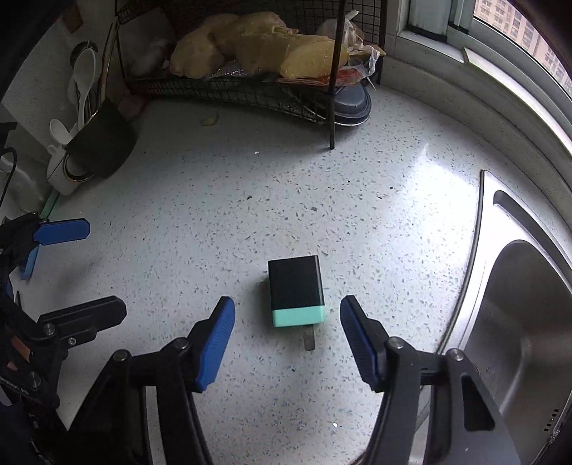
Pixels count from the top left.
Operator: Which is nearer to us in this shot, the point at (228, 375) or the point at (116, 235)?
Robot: The point at (228, 375)
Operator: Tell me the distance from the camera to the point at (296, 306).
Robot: 11.4cm
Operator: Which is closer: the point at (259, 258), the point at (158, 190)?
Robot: The point at (259, 258)
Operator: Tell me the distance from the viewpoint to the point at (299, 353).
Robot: 12.2cm
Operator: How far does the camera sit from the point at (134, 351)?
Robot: 13.2cm
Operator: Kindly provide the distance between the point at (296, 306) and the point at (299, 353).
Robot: 3.5cm
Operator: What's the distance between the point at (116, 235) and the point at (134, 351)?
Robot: 11.4cm
